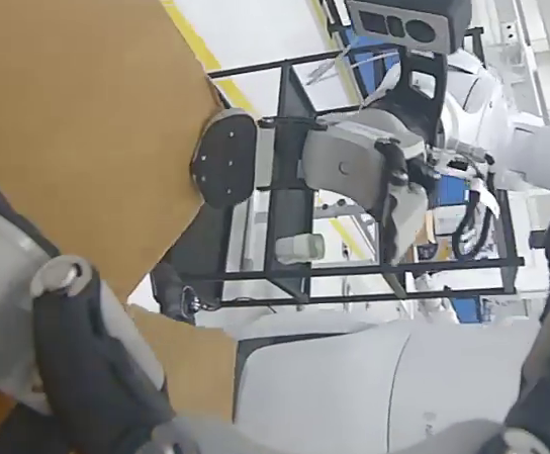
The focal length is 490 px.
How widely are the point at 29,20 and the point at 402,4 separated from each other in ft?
0.576

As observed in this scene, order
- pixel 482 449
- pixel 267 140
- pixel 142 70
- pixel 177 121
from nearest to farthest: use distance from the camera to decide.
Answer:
pixel 482 449, pixel 142 70, pixel 177 121, pixel 267 140

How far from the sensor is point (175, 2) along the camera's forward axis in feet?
5.793

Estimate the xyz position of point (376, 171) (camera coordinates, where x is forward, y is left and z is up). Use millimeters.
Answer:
(275, -58, 31)

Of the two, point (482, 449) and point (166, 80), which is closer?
point (482, 449)

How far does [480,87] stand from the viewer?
0.371 metres

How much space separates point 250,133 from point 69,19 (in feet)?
0.411

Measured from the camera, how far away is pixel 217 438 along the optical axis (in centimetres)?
6.7

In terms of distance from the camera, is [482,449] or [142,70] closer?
[482,449]

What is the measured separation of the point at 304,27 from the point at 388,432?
2993mm

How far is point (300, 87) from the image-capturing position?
177.0cm

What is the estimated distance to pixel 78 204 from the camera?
23.4 cm

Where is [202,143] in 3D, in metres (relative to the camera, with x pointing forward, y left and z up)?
(0.275, 0.041, 0.047)

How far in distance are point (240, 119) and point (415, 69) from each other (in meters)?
0.126

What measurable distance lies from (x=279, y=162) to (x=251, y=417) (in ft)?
1.241

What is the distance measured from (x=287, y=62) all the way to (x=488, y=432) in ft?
5.588

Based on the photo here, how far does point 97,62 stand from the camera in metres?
0.202

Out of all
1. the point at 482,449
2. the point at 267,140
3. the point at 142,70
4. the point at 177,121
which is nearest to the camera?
the point at 482,449

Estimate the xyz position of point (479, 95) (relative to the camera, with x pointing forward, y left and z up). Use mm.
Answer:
(369, -167, 105)

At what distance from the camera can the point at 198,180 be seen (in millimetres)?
288

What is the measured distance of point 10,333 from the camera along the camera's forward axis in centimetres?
8.7

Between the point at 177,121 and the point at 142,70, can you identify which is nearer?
the point at 142,70

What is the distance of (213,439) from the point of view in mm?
67
